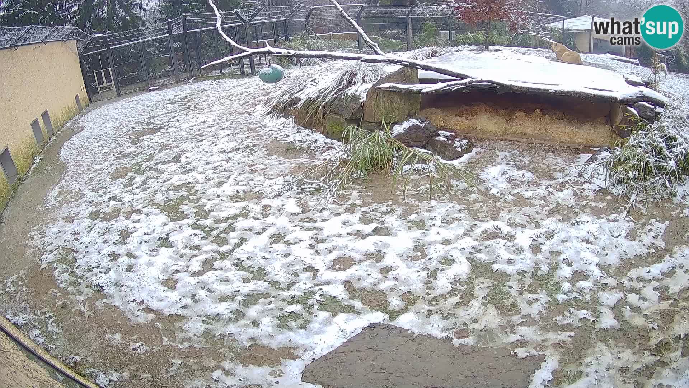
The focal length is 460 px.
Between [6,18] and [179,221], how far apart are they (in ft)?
30.5

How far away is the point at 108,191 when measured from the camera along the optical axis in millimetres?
4723

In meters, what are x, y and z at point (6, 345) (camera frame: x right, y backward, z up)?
(-1.25, -1.70, -0.56)

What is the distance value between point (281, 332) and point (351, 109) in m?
3.20

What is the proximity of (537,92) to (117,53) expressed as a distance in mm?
10400

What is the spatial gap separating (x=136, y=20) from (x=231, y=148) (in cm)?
990

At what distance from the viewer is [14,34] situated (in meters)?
6.42

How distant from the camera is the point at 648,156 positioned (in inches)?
152

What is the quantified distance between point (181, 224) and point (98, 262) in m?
0.68

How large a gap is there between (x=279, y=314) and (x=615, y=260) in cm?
220

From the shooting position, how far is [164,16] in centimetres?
1414

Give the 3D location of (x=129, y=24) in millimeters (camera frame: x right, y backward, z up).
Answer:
(-6068, -13016, 4770)

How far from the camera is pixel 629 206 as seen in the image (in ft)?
11.8

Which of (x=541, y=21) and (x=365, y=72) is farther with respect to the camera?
(x=541, y=21)

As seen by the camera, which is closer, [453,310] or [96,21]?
[453,310]

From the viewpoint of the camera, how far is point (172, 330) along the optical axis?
2.70m

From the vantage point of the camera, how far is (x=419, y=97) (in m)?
5.05

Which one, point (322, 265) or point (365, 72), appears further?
point (365, 72)

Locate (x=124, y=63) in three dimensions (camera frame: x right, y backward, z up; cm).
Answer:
(-550, -1151, 325)

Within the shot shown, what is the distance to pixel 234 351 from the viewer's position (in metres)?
2.51

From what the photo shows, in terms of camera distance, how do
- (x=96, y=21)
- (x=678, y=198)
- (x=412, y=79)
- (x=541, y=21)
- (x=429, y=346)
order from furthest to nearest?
1. (x=541, y=21)
2. (x=96, y=21)
3. (x=412, y=79)
4. (x=678, y=198)
5. (x=429, y=346)

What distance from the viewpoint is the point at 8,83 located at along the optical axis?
570 centimetres

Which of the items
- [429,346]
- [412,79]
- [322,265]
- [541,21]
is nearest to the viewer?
[429,346]
